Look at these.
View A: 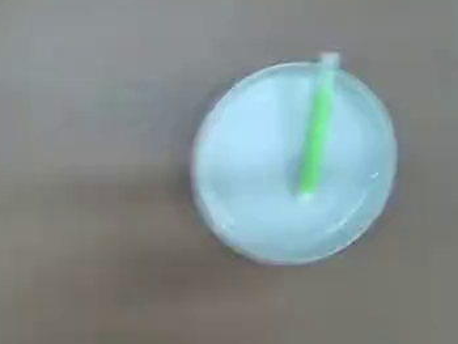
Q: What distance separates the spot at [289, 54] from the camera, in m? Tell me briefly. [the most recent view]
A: About 0.484 meters.
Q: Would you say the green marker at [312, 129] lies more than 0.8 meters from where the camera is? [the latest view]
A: No
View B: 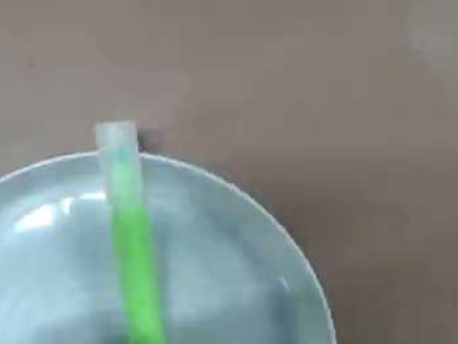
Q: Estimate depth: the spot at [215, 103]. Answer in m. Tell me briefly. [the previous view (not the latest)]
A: It's 0.477 meters away.
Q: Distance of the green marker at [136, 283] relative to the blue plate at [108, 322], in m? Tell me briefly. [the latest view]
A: Just about 0.024 meters.
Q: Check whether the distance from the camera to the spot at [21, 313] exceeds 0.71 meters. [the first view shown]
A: No
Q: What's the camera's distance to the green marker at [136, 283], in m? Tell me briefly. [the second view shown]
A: That's 0.203 meters.
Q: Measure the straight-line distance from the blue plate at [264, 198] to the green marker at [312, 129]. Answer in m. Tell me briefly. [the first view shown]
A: Around 0.077 meters, point to point.
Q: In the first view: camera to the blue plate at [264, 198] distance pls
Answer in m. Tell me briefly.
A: Approximately 0.488 meters.
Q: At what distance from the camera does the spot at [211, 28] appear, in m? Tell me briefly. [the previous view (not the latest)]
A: Maybe 0.470 meters.
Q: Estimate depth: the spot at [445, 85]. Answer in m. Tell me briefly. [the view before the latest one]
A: Roughly 0.509 meters.
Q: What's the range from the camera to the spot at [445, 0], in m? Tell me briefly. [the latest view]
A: The depth is 0.247 meters.
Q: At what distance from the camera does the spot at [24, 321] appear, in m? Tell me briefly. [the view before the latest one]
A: It's roughly 0.468 meters from the lens.
